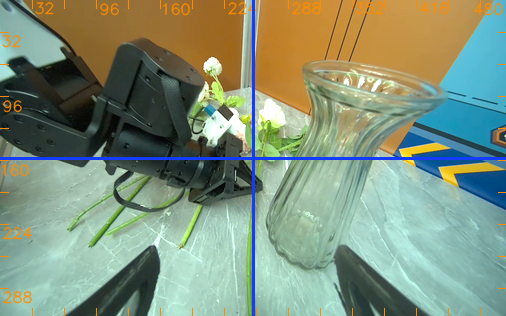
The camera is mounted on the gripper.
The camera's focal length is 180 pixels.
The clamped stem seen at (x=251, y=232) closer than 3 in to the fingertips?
no
